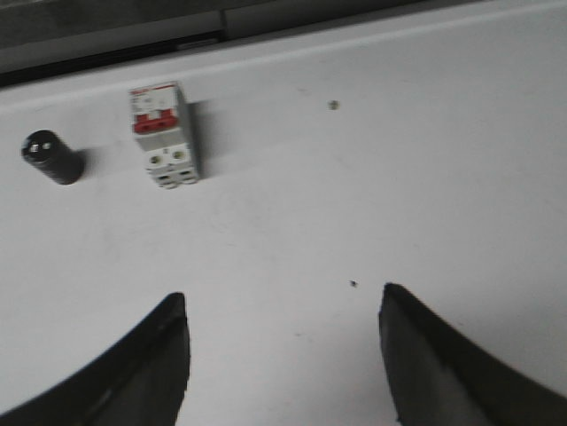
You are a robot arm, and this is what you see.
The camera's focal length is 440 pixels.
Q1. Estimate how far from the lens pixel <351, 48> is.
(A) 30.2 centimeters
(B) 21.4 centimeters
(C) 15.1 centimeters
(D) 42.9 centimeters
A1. D

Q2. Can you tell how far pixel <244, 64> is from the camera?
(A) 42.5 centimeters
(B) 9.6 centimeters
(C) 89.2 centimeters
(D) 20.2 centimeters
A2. A

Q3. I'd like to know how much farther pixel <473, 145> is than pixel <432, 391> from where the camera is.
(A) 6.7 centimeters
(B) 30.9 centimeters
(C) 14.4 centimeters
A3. B

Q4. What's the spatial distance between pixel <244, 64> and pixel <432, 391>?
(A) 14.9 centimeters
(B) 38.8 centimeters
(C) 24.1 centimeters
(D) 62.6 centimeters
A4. B

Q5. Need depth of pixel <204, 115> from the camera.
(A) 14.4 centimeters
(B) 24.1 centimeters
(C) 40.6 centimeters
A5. C

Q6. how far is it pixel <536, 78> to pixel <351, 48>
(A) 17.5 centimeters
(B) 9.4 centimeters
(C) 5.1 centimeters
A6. A

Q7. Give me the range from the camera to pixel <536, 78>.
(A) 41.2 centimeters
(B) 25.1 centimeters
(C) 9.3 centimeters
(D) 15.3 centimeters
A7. A

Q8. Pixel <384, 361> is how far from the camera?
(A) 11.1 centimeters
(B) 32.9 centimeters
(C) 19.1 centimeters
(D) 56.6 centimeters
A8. A

